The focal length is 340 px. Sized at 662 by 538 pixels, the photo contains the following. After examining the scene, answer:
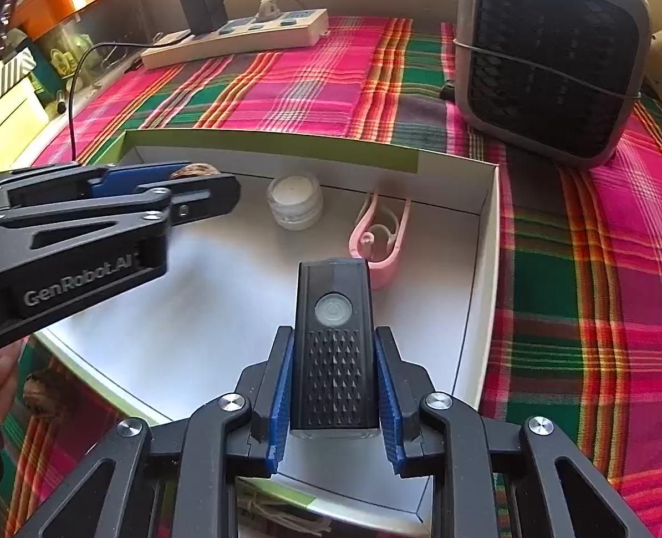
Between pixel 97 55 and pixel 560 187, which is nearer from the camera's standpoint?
pixel 560 187

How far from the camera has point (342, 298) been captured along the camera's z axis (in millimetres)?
118

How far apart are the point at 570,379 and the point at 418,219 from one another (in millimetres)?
106

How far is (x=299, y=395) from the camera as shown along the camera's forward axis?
9.8cm

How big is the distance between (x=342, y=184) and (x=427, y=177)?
4.6 cm

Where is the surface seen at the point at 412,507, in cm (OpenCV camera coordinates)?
(3.0, 8.8, 10.0)

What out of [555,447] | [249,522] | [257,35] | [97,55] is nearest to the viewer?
[555,447]

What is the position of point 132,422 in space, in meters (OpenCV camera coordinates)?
(-0.048, 0.038, 0.067)

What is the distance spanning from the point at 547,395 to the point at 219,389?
0.138 meters

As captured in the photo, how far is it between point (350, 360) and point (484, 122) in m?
0.167

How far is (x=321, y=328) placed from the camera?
0.112 metres

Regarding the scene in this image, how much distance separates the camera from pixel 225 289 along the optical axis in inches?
6.25

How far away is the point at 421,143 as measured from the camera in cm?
20.1

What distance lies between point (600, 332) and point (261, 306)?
16.2cm

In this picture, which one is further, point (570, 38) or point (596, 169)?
point (596, 169)

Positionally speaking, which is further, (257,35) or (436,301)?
(257,35)

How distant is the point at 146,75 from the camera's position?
0.355 metres

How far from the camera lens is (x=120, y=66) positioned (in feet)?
1.378

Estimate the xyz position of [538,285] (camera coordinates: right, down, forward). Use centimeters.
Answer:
(9.9, 0.9, 14.1)

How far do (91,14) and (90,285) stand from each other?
1.897 ft

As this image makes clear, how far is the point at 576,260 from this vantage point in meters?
0.144

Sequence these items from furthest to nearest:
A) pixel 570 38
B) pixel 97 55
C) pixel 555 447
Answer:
1. pixel 97 55
2. pixel 570 38
3. pixel 555 447

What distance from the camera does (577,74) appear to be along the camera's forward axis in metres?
0.123
